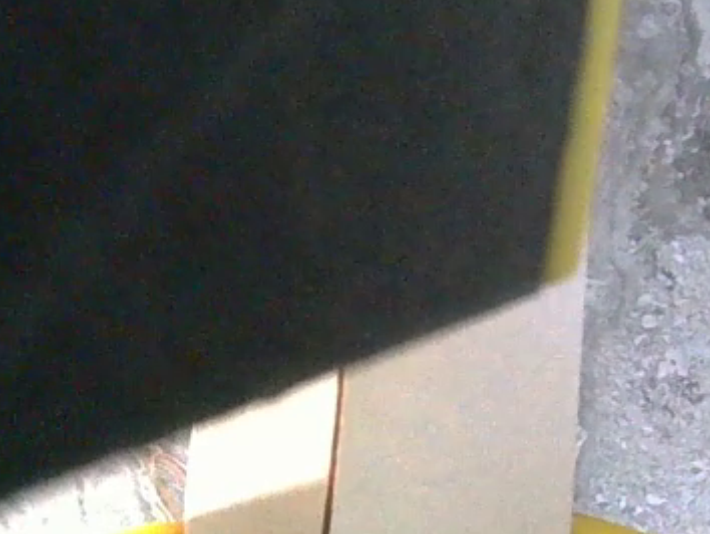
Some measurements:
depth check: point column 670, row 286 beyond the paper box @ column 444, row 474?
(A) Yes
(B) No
(A)
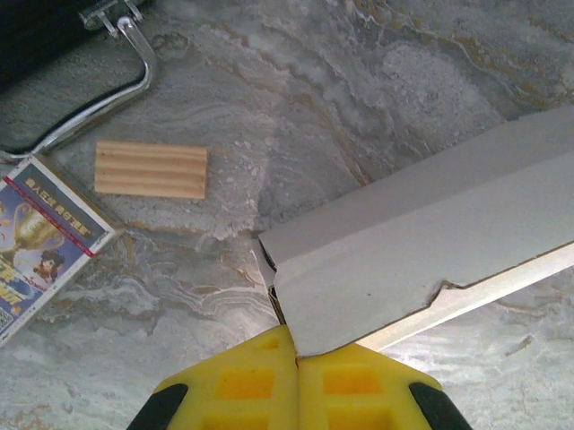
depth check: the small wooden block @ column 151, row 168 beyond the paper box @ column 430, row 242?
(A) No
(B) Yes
(B)
